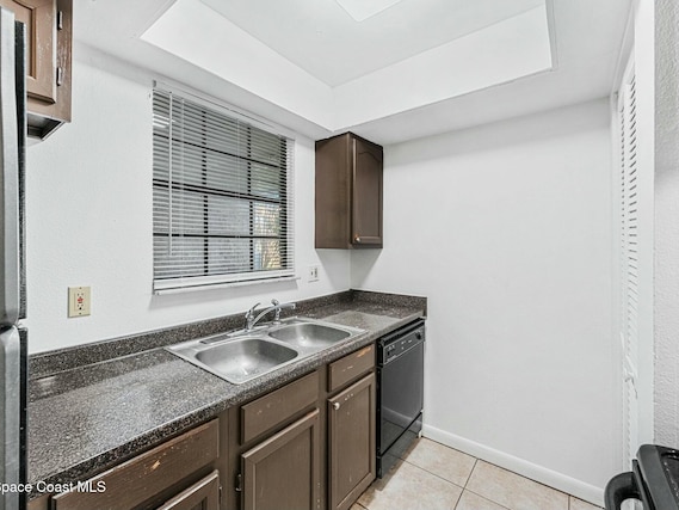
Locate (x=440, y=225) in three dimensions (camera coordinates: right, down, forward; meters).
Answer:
(0.71, -0.21, 2.33)

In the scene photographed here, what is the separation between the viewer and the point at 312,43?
1.79 metres

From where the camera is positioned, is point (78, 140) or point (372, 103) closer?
point (78, 140)

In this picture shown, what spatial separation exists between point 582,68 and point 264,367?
2.07 metres

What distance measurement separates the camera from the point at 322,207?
2393 mm

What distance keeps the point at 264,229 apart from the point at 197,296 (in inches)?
24.1

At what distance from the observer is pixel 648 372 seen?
0.91 m

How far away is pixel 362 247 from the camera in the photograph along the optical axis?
7.98 feet

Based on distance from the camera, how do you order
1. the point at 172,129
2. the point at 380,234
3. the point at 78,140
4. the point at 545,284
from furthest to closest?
the point at 380,234 → the point at 545,284 → the point at 172,129 → the point at 78,140

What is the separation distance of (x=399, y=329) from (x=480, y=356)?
60cm

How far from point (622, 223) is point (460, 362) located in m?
1.22

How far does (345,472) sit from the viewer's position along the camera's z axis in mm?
1612

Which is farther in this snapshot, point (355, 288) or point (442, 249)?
point (355, 288)

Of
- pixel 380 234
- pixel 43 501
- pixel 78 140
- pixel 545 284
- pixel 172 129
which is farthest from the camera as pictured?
pixel 380 234

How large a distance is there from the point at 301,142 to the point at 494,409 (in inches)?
87.1

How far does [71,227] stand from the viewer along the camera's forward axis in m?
1.24

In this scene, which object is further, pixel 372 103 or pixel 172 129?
pixel 372 103

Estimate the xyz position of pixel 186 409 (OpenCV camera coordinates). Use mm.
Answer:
(-460, 463, 959)

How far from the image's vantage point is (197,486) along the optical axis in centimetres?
97

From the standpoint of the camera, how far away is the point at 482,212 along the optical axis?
7.13 ft

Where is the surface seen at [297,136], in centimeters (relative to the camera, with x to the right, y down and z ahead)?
(-30, -83, 229)

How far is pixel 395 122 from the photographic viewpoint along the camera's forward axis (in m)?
2.10

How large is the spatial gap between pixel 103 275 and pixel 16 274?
951 mm
